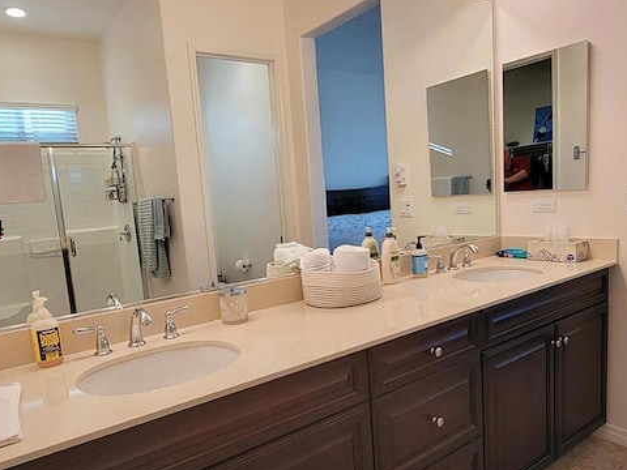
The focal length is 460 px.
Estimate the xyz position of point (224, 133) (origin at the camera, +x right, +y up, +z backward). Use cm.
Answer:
(-34, 37, -169)

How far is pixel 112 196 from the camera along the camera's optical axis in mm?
1420

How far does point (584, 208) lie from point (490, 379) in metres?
1.09

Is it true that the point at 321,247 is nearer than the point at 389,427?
No

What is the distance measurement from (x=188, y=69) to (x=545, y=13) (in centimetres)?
179

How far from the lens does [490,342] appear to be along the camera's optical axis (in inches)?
66.4

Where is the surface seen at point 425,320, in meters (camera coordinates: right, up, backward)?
(0.35, -0.27, -1.46)

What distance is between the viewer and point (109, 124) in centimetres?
138

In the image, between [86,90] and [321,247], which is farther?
[321,247]

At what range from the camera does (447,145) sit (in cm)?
252

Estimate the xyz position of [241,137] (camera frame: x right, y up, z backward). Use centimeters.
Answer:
(-28, 37, -176)

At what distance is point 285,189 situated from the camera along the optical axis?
1.89m

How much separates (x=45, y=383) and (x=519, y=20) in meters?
2.63

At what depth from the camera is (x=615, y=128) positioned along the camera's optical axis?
214 centimetres

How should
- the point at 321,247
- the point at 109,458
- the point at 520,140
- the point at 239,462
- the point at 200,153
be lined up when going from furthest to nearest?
the point at 520,140 → the point at 321,247 → the point at 200,153 → the point at 239,462 → the point at 109,458

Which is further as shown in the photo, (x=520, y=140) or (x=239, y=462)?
(x=520, y=140)

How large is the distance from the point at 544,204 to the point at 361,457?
1.75 m

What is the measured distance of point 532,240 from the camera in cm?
249

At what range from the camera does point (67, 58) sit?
132 cm

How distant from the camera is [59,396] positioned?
1.01m

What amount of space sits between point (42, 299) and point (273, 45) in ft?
4.06

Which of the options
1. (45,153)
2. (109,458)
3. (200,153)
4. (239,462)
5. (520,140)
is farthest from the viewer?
(520,140)

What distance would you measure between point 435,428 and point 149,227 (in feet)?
3.78
